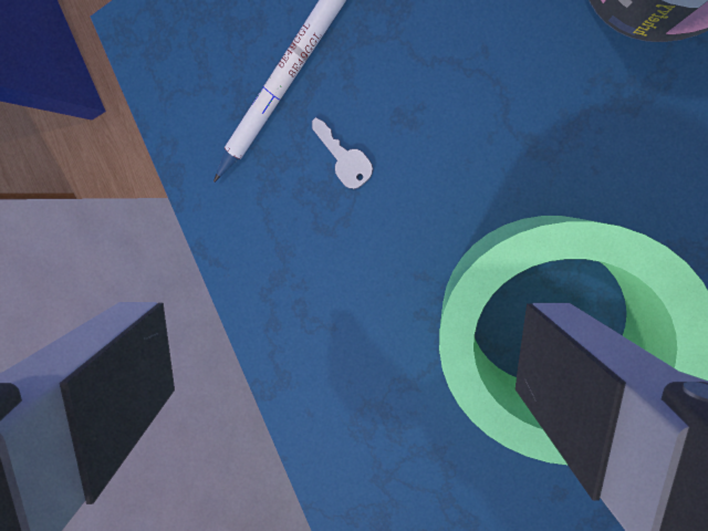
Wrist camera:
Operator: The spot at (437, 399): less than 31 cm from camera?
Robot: Yep
